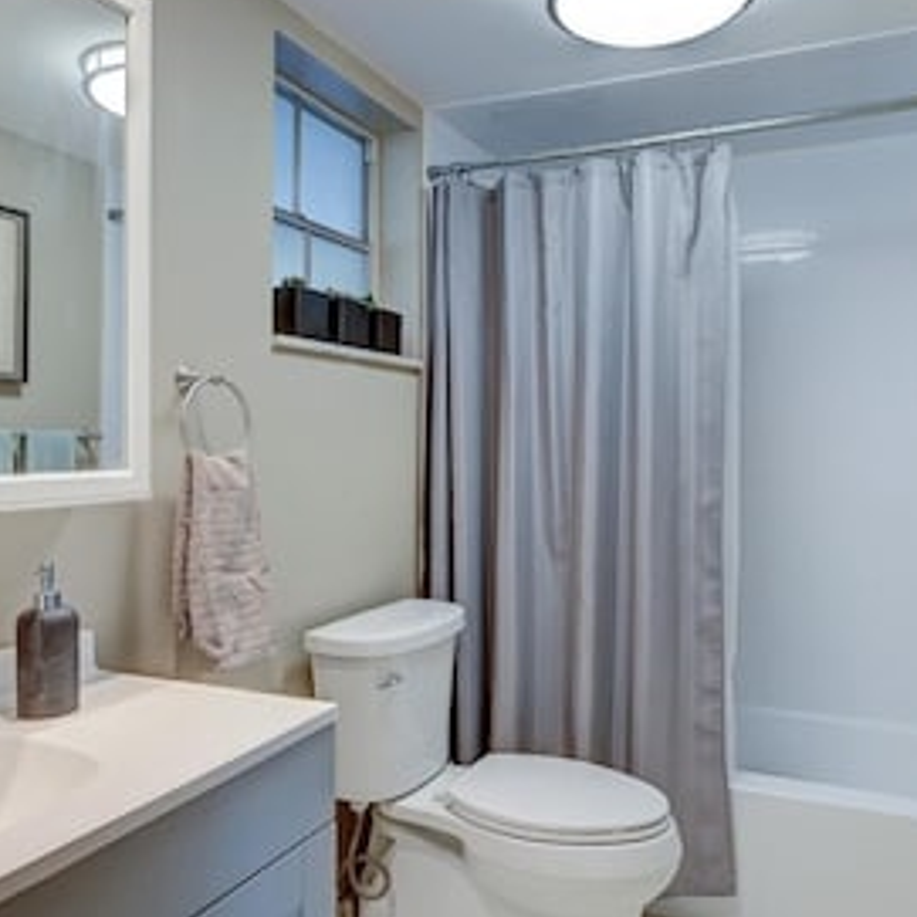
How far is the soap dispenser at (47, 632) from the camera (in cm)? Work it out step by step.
Edge pixels: (49, 562), (48, 720)
Real size ~ 22.1 cm
Size in pixels = sqrt((49 - 48)**2 + (720 - 562)**2) = 158 px
Focal length ~ 850 px
Distance = focal length * real size / size in pixels = 850 * 22.1 / 158 = 118.9 cm
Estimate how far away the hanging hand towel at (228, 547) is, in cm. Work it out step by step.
Edge pixels: (217, 453), (225, 669)
Real size ~ 39.0 cm
Size in pixels = sqrt((225 - 217)**2 + (669 - 453)**2) = 216 px
Distance = focal length * real size / size in pixels = 850 * 39.0 / 216 = 153.5 cm
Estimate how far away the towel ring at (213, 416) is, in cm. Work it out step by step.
Edge pixels: (212, 372), (212, 453)
Real size ~ 15.3 cm
Size in pixels = 453 - 372 = 81 px
Distance = focal length * real size / size in pixels = 850 * 15.3 / 81 = 160.6 cm
